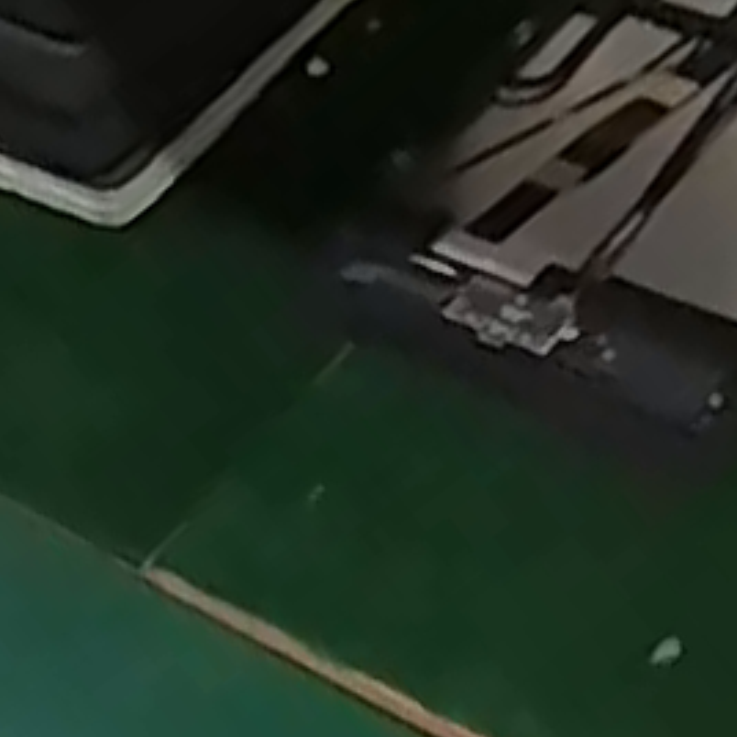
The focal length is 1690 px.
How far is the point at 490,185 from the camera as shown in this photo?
59.1cm

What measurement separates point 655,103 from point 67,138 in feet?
0.695

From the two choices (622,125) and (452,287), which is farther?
(622,125)

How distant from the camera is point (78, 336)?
585mm

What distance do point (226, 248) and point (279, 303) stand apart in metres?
0.035

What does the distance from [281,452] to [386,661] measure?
3.24 inches

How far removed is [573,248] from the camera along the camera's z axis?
0.564m

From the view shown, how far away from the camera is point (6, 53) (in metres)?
0.600

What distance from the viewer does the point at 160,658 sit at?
0.620 metres

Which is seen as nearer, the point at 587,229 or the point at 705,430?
the point at 705,430

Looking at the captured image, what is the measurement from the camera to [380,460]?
0.533 metres

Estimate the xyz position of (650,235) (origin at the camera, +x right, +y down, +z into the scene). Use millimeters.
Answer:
(94, -44, 570)

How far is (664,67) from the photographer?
2.081ft

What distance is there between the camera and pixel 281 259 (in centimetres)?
59.1

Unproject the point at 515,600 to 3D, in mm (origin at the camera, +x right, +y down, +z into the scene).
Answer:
(44, 69, 498)

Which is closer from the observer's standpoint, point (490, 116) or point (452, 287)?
point (452, 287)

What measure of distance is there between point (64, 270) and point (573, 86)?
19.7 centimetres

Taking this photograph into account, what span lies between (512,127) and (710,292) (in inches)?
4.34

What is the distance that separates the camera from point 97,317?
591mm

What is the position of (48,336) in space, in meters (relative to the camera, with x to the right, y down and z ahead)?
(-0.111, -0.011, 0.587)

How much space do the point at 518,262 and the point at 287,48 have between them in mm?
168
